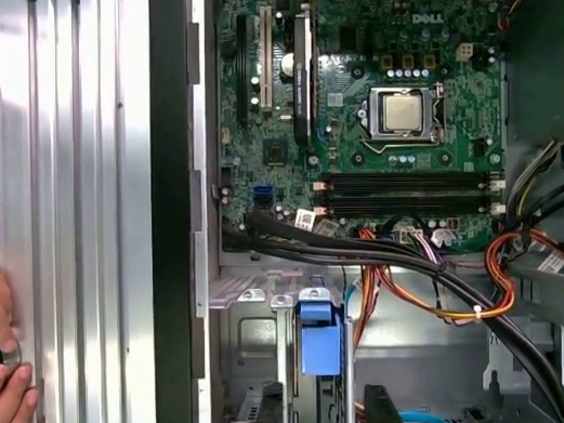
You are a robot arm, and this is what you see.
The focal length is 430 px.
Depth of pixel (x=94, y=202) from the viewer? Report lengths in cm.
39.8 centimetres

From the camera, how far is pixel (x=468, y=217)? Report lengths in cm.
36.1 centimetres

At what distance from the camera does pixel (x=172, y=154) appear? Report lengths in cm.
21.8 centimetres

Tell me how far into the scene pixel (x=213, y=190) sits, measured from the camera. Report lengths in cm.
35.1 centimetres

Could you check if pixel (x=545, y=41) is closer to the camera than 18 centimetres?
no

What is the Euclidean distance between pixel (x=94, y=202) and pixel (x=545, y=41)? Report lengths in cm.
39.5 centimetres

